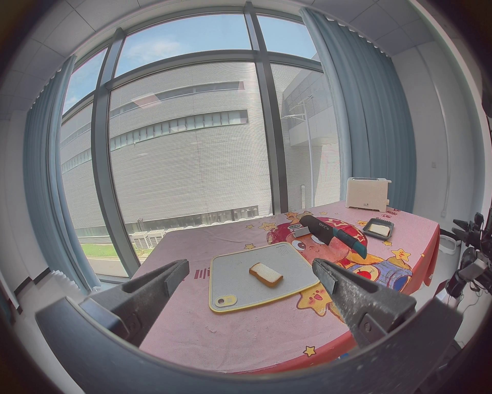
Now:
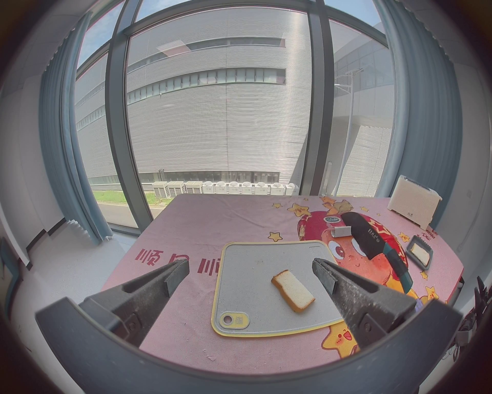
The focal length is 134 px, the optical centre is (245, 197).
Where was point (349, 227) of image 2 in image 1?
[306, 227]
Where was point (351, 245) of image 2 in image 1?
[311, 240]
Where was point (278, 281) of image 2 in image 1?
[253, 270]
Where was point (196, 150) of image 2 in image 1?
[177, 195]
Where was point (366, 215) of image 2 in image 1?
[325, 216]
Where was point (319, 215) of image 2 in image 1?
[284, 226]
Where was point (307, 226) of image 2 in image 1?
[274, 234]
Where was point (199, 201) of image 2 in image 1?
[186, 234]
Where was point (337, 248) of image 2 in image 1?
[299, 243]
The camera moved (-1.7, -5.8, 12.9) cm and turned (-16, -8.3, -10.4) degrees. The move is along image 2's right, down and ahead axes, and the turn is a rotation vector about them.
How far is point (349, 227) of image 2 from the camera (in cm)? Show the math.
In image 1: (306, 227)
Lens distortion: too large to triangulate
Depth by eye ~ 31.9 cm
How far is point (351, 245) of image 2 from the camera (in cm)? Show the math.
In image 1: (311, 240)
Lens distortion: too large to triangulate
Depth by eye ~ 29.3 cm
